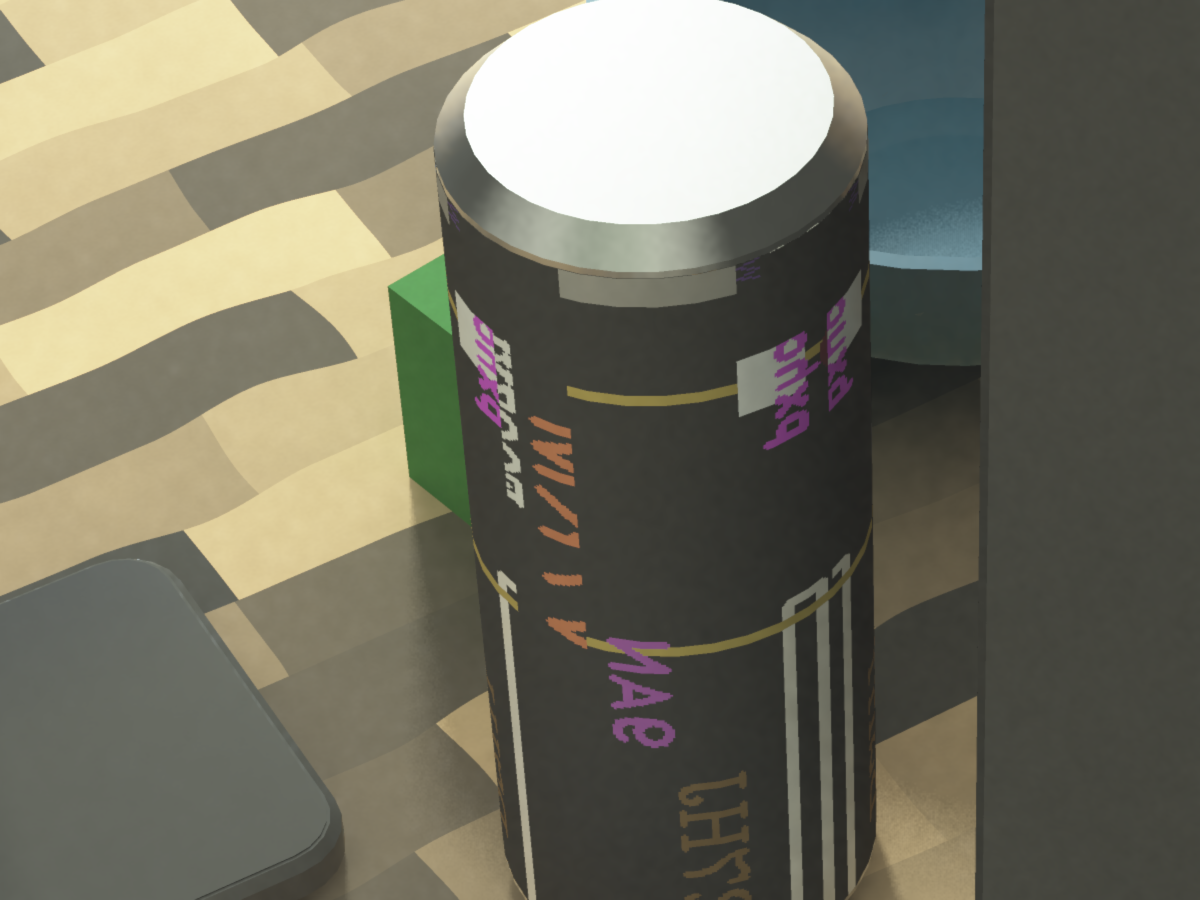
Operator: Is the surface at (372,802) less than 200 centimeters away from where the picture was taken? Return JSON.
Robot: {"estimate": true}
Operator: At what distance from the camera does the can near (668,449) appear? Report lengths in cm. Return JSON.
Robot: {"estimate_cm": 52.1}
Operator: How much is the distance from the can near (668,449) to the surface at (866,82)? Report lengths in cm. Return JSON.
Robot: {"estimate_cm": 21.5}
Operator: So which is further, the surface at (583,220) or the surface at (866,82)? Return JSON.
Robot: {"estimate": "surface at (866,82)"}
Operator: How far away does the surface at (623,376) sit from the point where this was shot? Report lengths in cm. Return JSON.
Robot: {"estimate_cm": 51.3}
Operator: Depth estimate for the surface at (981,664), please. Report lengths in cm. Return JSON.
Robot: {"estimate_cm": 46.1}
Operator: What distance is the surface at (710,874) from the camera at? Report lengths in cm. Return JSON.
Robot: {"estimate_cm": 57.4}
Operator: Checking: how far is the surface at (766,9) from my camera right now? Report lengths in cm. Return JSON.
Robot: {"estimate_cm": 71.9}
